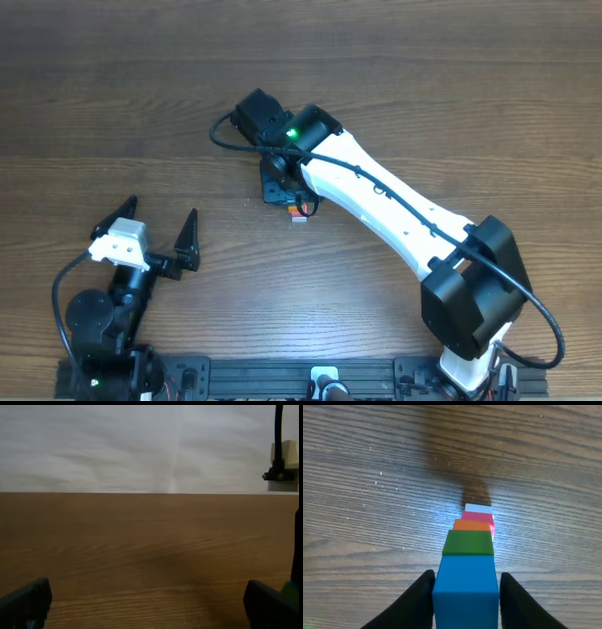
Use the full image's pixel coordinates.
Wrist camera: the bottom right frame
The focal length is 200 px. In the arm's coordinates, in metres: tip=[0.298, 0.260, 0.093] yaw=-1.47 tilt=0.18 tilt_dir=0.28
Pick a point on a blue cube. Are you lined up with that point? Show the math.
Blue cube: at (465, 598)
Spot straight below the gripper: (467, 581)
Error right in the image ≈ 0.000 m
Error up in the image ≈ 0.003 m
Image right, in the arm's axes = (cos(yaw), sin(yaw)) = (cos(-1.47), sin(-1.47)) = (0.101, -0.995)
Image up, in the arm's axes = (-sin(yaw), cos(yaw)) = (0.995, 0.101)
Move = error right · image right + error up · image up = 0.000 · (0.101, -0.995) + 0.003 · (0.995, 0.101) = (0.003, 0.000) m
Goal = tip + move = (0.298, 0.260) + (0.003, 0.000) = (0.301, 0.260) m
Length of the move = √(0.003² + 0.000²) = 0.003 m
Lined up (within 0.02 m)? 0.003 < 0.02, so yes
